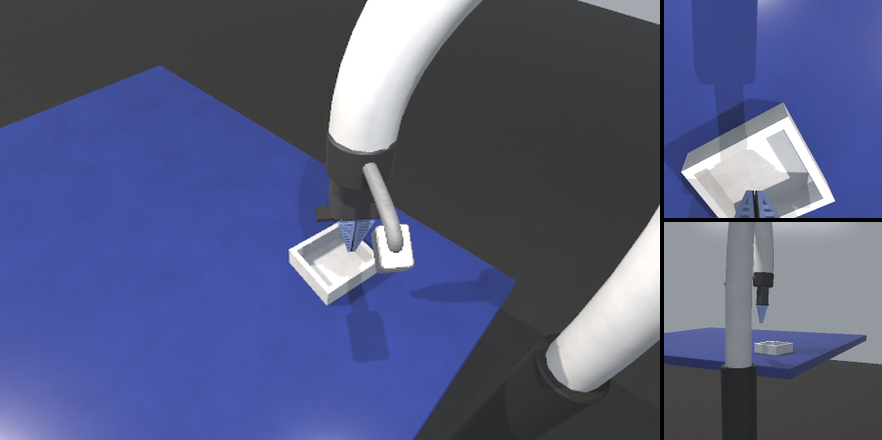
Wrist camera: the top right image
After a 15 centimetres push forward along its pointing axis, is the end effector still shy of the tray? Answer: no
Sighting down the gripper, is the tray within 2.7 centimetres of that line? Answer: no
